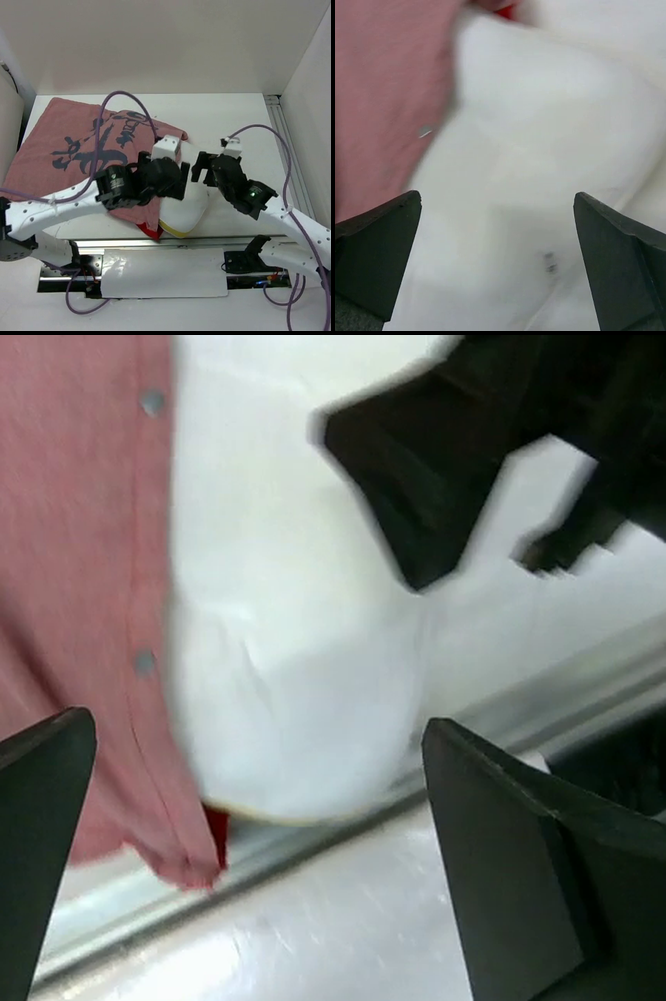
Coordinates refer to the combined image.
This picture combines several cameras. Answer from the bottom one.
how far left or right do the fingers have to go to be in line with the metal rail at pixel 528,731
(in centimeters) right: 18.7 centimeters
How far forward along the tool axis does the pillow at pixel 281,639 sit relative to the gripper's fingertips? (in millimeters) about 127 millimeters
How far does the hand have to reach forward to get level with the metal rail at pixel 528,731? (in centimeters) about 15.0 centimeters
